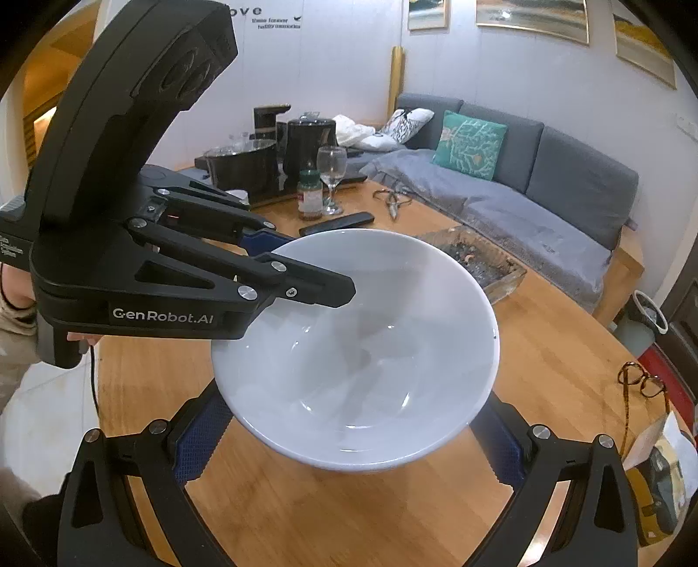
Measure how much further back the point at (x=255, y=445) is relative to the point at (x=330, y=244). Answer in meters.
0.052
Relative to the camera, is the point at (x=398, y=272) nearer than the point at (x=316, y=148)? Answer yes or no.
Yes
Estimate how far from the lens the point at (x=249, y=224) is. Answer in meters.
0.136
